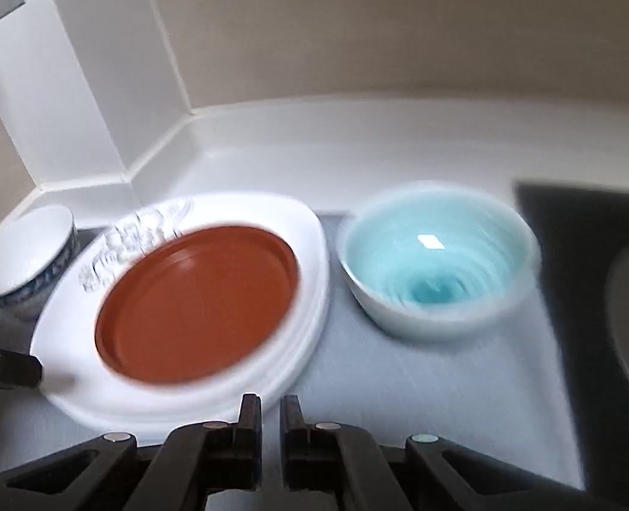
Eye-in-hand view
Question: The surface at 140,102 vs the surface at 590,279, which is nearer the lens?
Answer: the surface at 590,279

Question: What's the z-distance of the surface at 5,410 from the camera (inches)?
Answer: about 11.1 inches

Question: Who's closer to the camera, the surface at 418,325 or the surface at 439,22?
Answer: the surface at 418,325

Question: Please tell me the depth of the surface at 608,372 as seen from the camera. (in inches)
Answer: about 8.9 inches

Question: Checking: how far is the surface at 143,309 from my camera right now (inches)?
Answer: about 12.7 inches

